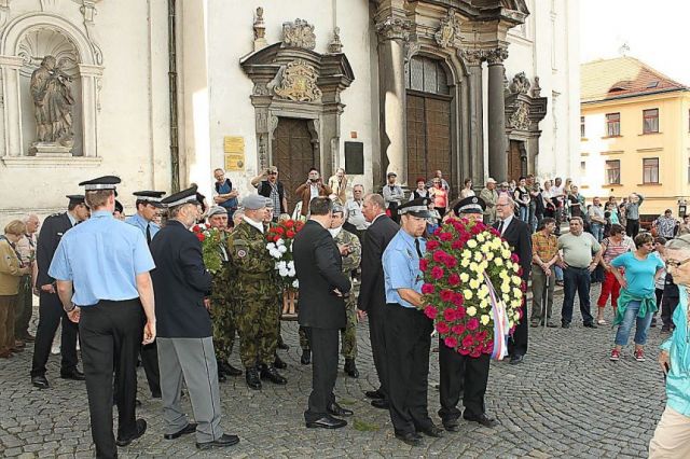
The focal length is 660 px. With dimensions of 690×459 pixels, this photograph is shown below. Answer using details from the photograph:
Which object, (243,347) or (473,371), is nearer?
(473,371)

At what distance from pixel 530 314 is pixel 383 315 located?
6632mm

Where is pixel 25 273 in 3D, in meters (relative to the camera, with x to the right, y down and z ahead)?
(-4.08, 0.56, 8.43)

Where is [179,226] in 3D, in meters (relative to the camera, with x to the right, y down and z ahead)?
(-1.37, -0.02, 5.46)

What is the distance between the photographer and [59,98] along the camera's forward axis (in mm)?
12656

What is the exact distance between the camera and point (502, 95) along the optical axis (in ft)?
67.5

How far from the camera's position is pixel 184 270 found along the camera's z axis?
17.5ft

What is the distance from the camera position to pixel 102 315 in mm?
4906

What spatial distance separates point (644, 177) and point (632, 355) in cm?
4052

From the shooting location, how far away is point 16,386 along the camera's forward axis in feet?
23.6

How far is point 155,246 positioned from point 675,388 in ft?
12.8

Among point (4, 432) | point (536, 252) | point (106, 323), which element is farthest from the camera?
point (536, 252)

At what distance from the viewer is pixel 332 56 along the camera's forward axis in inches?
609

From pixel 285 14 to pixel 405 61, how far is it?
3829 mm

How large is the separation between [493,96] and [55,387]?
1645cm

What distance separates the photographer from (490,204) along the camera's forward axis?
16.9 m

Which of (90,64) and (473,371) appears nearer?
(473,371)

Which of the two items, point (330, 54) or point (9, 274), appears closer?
point (9, 274)

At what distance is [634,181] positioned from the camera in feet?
150

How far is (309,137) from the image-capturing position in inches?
630

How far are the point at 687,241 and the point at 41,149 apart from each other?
11.6 metres

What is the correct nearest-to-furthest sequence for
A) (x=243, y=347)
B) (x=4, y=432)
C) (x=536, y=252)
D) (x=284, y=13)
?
(x=4, y=432)
(x=243, y=347)
(x=536, y=252)
(x=284, y=13)

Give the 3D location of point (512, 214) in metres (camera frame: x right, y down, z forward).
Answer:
(2.15, -0.19, 8.46)
